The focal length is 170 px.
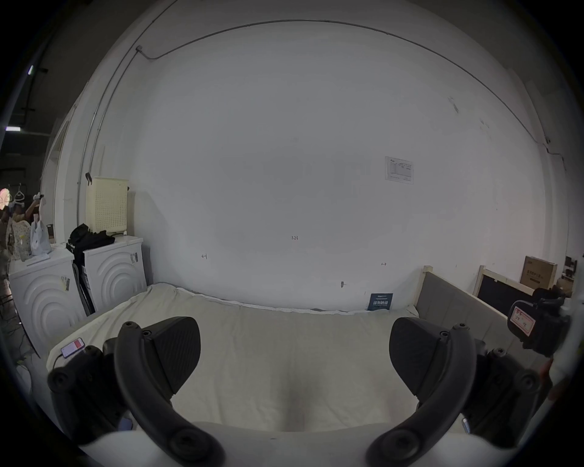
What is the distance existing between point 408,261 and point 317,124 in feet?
3.658

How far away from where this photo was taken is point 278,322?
889mm

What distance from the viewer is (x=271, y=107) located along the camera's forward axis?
38.20 inches

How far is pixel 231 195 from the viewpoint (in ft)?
3.523

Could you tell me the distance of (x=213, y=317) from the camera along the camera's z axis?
83.5cm

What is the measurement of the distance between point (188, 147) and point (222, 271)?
963 millimetres

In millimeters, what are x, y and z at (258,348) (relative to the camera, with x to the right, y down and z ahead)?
(-150, 514, 660)

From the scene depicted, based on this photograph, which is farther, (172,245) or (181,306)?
(172,245)

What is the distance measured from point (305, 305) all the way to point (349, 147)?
109.0 cm

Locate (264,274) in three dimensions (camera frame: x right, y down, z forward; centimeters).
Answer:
(-18.5, 26.9, 112.0)

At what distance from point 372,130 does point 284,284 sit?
1193mm

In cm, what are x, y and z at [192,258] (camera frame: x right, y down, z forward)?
(-74.9, 18.4, 115.8)

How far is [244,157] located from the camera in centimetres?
103.4

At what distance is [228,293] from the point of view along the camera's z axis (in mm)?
1163

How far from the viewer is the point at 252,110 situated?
98.1 cm

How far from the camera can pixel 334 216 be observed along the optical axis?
1.041m

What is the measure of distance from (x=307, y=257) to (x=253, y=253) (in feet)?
1.161

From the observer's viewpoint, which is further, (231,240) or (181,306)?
(231,240)

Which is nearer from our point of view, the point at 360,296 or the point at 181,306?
the point at 181,306

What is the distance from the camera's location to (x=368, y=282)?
1.074 metres

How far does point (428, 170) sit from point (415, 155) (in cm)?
15.3
